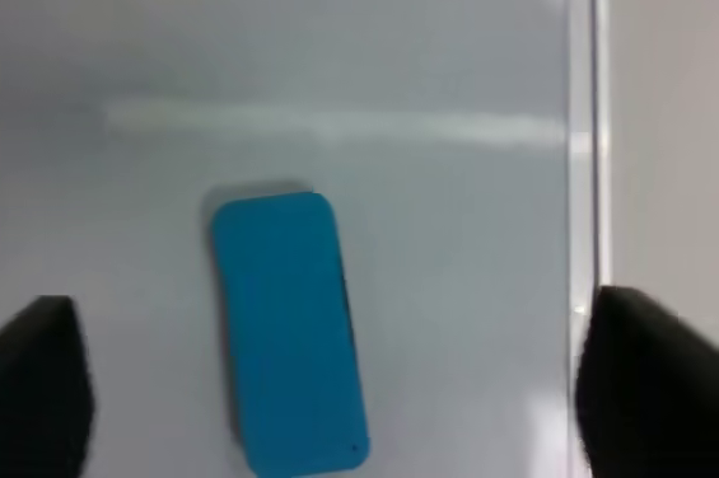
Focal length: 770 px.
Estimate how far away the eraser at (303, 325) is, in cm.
32.3
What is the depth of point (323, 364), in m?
0.311
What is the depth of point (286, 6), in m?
0.344
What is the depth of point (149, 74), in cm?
33.7
